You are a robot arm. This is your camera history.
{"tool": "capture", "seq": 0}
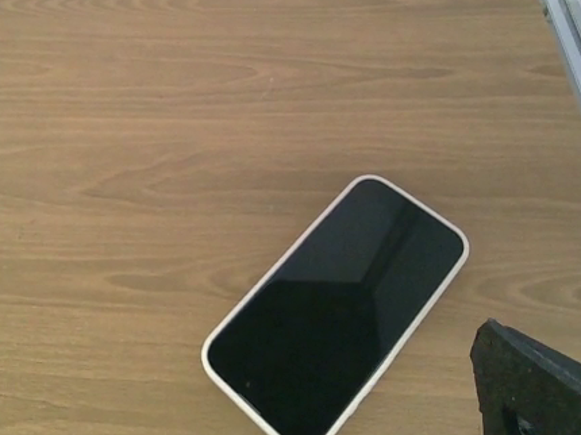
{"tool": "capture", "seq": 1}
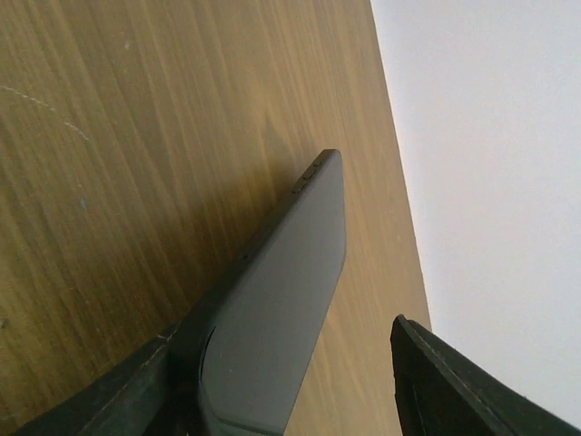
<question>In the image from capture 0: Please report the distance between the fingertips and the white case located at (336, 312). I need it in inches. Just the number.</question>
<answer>7.6</answer>
